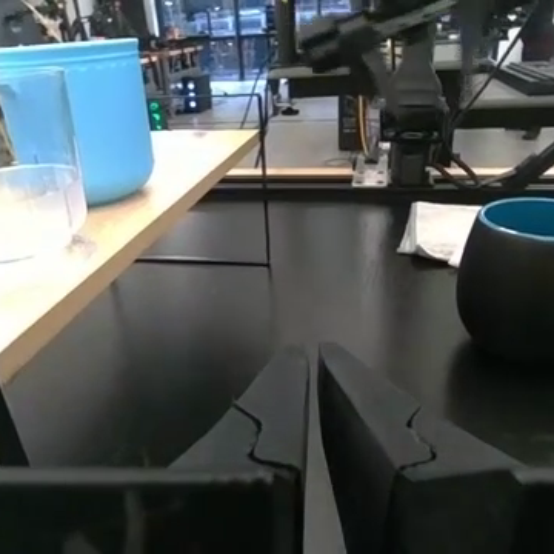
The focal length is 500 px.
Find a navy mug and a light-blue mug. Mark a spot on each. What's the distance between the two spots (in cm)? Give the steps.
Navy mug: at (537, 268), depth ≈ 32.7 cm
Light-blue mug: at (100, 62), depth ≈ 27.9 cm
Gap across the image ≈ 29.6 cm
Depth gap = 32.7 − 27.9 = 4.8 cm
Total distance = √(gap across the image² + depth gap²) = √(29.6² + 4.8²) = 30.0 cm
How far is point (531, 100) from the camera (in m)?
1.066
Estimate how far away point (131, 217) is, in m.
0.297
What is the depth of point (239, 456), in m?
0.060
